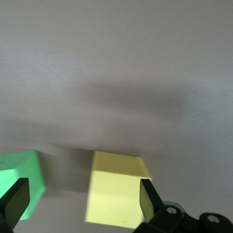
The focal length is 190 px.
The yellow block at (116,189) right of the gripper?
yes
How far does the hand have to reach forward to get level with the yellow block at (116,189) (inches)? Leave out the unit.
1.3
